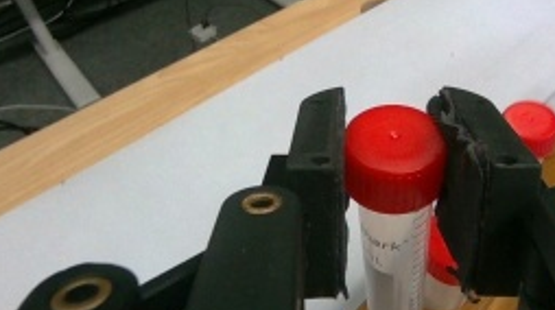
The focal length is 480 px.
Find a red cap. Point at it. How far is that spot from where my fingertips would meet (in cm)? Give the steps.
Where the fingertips would meet: at (387, 145), depth ≈ 11.4 cm
Red cap: at (394, 142), depth ≈ 8.1 cm
Forward = object depth - fingertip depth = 8.1 - 11.4 = -3.3 cm
Right of the fingertips ≈ -0.2 cm
Down from the fingertips ≈ -0.3 cm
Distance = √(forward² + right² + down²) = √((-3.3)² + (-0.2)² + (-0.3)²) = 3.3 cm
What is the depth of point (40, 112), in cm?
136.1
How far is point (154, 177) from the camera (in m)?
0.334
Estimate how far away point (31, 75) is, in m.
1.494
